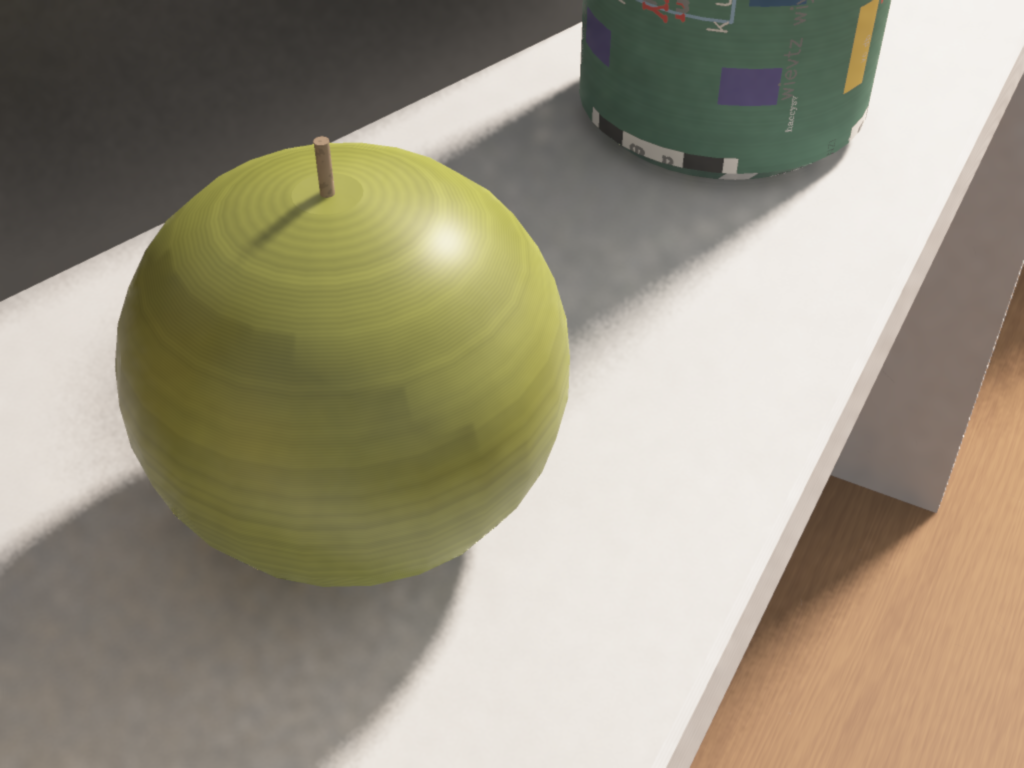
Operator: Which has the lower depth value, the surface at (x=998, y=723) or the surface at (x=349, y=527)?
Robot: the surface at (x=349, y=527)
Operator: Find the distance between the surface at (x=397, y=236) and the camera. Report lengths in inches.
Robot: 8.3 inches
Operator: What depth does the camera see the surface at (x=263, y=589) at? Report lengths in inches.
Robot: 9.9 inches
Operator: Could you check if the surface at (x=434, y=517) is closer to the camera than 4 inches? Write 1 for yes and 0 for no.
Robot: 0
